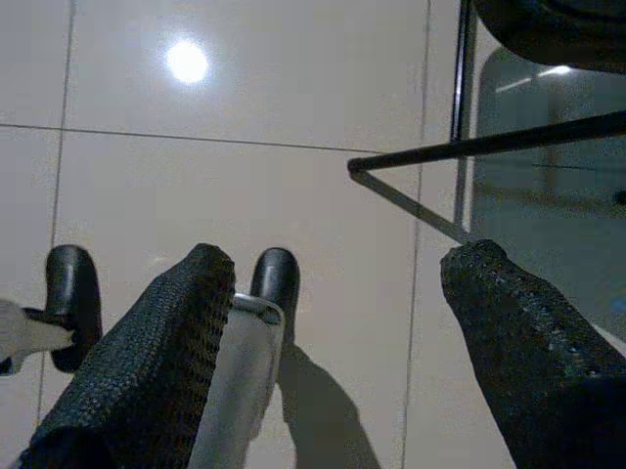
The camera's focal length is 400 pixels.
The surface at [41, 334] has a depth from the camera of 50 centimetres.
Relative to the camera, the surface at [193, 19] sits at a depth of 64 centimetres.
Between the surface at [360, 222] and the surface at [445, 154], the one that lies farther from the camera is the surface at [360, 222].
The surface at [210, 63] appears at a camera distance of 64 centimetres.
The camera is separated from the surface at [384, 95] by 64 centimetres.
In this image, the depth of the surface at [399, 48] is roughly 64 centimetres.
